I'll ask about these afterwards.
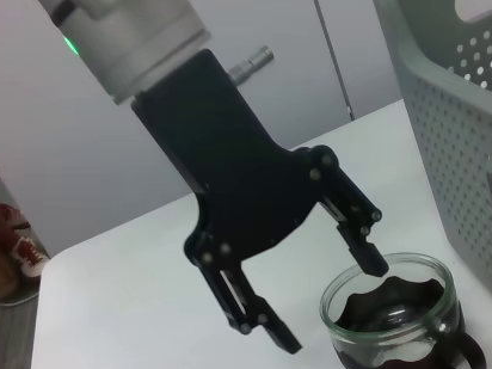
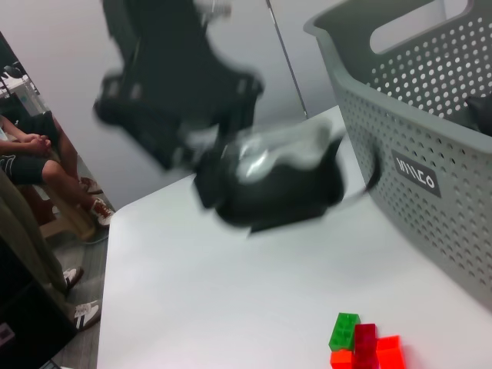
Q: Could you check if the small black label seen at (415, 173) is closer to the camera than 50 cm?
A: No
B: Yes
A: B: Yes
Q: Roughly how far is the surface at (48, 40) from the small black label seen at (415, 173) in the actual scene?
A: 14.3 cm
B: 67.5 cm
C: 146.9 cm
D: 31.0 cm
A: B: 67.5 cm
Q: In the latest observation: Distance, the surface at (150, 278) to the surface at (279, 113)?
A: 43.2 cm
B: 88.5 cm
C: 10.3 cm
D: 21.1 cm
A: A: 43.2 cm
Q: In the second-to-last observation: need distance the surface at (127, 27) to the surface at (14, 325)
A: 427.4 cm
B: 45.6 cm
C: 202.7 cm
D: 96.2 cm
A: C: 202.7 cm
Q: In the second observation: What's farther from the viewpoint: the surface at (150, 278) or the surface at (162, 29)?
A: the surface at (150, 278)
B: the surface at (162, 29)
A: A: the surface at (150, 278)
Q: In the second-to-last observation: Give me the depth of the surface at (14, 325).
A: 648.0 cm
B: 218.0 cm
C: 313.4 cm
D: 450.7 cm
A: B: 218.0 cm
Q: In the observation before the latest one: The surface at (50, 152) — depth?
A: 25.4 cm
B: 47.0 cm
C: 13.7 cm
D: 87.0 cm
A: D: 87.0 cm
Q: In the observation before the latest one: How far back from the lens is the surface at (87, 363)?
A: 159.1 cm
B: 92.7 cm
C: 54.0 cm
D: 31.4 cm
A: C: 54.0 cm
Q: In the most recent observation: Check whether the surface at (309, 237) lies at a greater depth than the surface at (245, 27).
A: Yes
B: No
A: B: No
